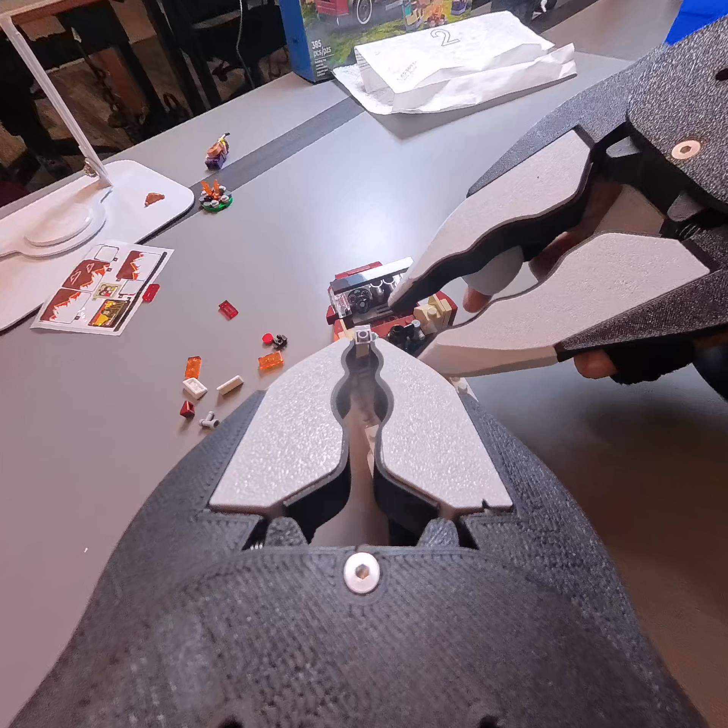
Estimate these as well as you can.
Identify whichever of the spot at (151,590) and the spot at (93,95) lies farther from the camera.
spot at (93,95)

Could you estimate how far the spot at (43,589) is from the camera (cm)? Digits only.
15.9

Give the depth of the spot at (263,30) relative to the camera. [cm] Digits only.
154.0

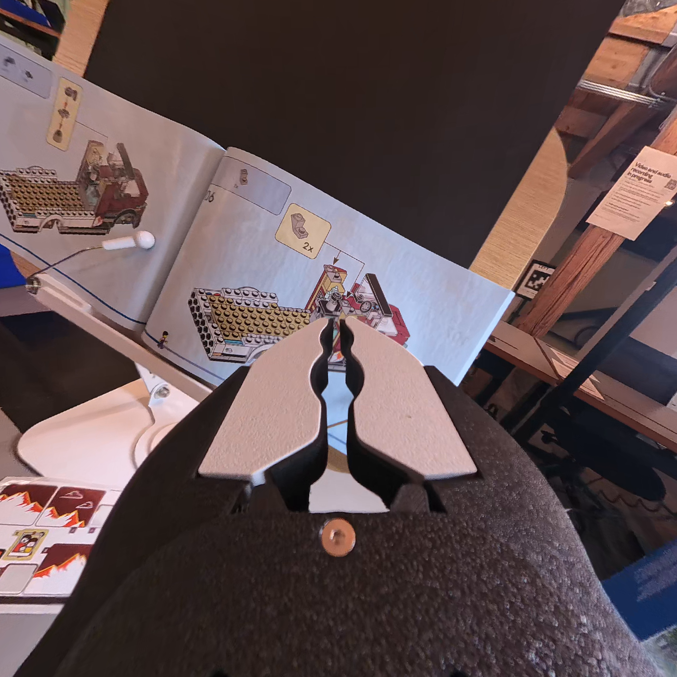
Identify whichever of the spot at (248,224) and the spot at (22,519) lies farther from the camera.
spot at (22,519)

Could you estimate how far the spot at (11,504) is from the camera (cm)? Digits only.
21.3

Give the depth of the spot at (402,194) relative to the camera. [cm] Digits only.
15.7

